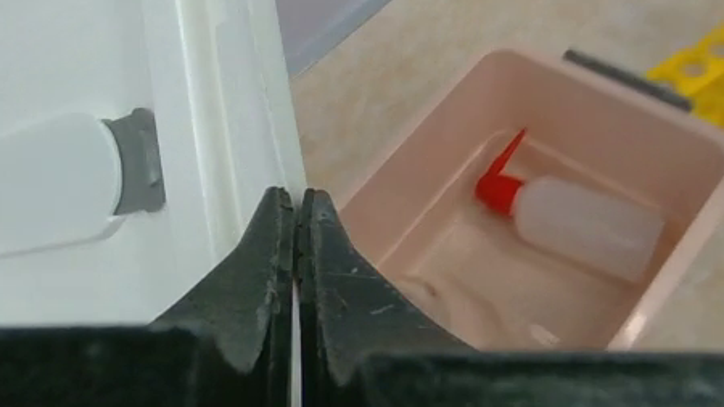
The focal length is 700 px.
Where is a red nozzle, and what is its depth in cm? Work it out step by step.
Position in the image: (497, 187)
Edges: (489, 208), (519, 131)
Size in pixels = √((519 - 489)² + (208 - 131)²) = 83 px
Actual size ≈ 7.4 cm
Depth = focal length · actual size / size in pixels = 700 · 7.4 / 83 = 62.4 cm
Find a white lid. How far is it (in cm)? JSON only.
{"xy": [47, 2], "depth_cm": 19.9}
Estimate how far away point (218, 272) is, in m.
0.10
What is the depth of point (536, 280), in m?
0.59
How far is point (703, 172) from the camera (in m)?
0.49
